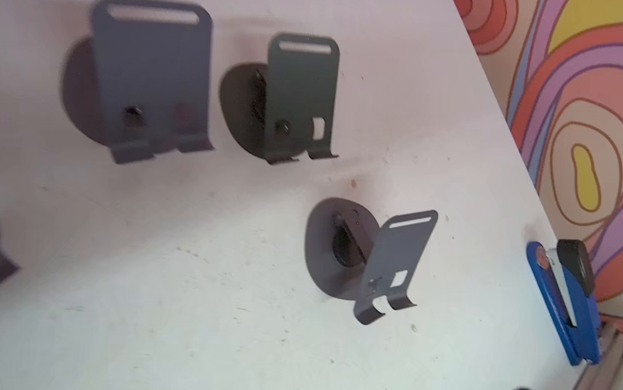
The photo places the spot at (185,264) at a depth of 26 cm.
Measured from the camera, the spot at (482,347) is 37 cm away.
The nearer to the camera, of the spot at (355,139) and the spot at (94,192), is the spot at (94,192).
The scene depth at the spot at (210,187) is 28 cm.
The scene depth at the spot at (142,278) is 24 cm.
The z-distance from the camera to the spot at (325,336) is 29 cm.
